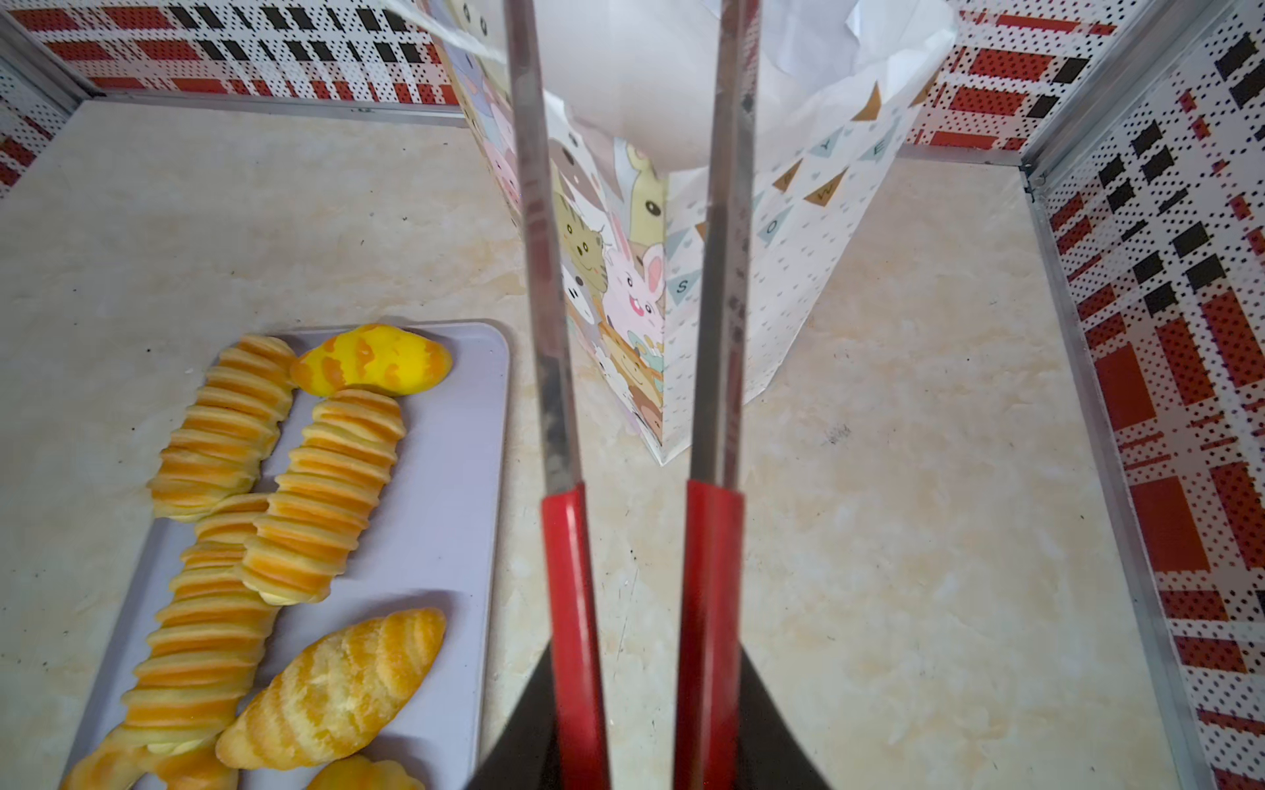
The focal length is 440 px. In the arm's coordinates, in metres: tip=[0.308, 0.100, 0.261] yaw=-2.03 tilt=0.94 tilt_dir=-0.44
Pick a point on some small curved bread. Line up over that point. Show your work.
Small curved bread: at (340, 692)
Where the gripper would land: (648, 629)
Offset right in the image ≈ -0.187 m
Offset up in the image ≈ -0.030 m
Image right, in the arm's axes = (cos(yaw), sin(yaw)) = (cos(-2.03), sin(-2.03)) = (-0.443, -0.896)
Image up, in the arm's axes = (-sin(yaw), cos(yaw)) = (0.896, -0.443)
Move = offset right × image right + offset up × image up = -0.187 × (-0.443, -0.896) + (-0.030) × (0.896, -0.443) = (0.056, 0.181) m
Goal = tip + move = (0.308, 0.100) + (0.056, 0.181) = (0.364, 0.281) m
Distance to move = √(0.056² + 0.181²) = 0.189 m
Already lined up (within 0.02 m)? 0.189 ≥ 0.02, so no
